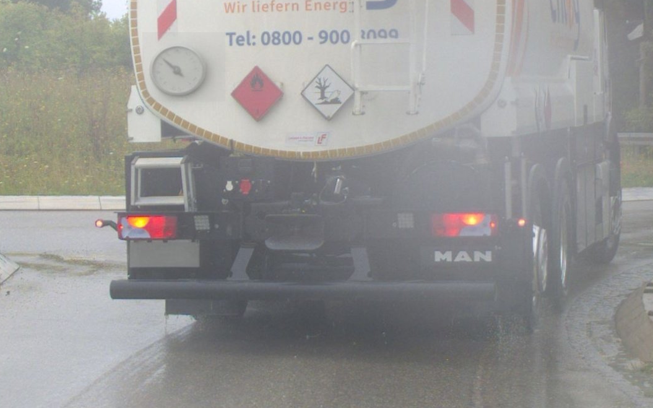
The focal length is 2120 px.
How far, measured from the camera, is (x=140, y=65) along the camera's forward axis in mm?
13124

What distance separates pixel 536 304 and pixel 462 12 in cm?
178

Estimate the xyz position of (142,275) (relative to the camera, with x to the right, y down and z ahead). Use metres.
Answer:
(-1.12, 0.43, 12.84)

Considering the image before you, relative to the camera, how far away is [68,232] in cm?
1284

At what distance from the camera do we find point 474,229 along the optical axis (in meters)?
12.3

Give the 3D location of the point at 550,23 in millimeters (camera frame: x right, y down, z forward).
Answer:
(1313, -1049, 12468)

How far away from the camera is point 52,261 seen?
12.8 m

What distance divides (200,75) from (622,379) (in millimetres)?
3117

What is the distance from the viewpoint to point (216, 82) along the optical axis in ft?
42.4

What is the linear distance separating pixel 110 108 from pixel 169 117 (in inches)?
14.9

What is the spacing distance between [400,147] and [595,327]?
5.10 ft

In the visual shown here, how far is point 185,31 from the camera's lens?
42.8 feet

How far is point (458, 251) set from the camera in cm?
1238

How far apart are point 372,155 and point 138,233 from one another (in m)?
1.50

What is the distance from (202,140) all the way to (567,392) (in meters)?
2.71

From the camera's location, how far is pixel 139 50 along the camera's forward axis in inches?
509

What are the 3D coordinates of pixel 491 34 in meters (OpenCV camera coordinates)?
(0.97, -1.00, 12.56)

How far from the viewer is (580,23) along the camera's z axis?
12.5m
